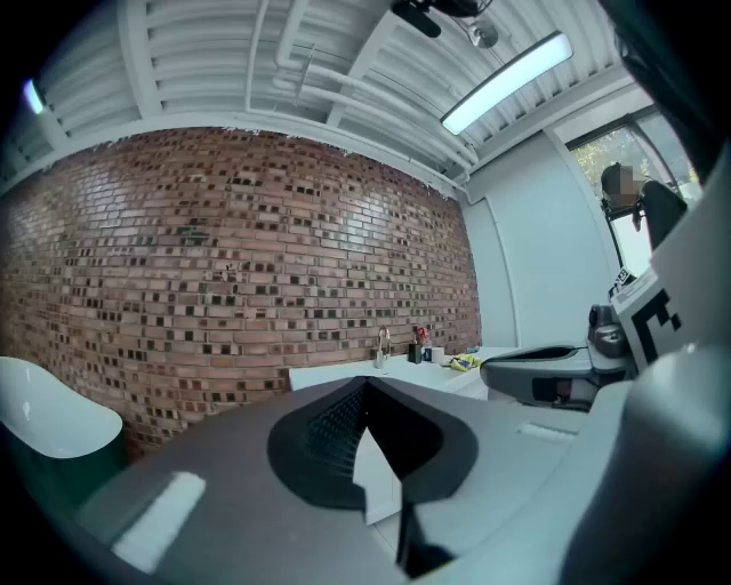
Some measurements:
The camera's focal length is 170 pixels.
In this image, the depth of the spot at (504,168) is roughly 1368 millimeters.
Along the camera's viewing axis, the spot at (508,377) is 115 millimeters out.
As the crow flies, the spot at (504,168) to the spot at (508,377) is 2408 millimeters.
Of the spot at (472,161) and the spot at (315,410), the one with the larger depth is the spot at (472,161).
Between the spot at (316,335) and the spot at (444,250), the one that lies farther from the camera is the spot at (444,250).
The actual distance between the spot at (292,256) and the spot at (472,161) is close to 2145 millimeters.
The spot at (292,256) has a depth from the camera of 902 millimeters.
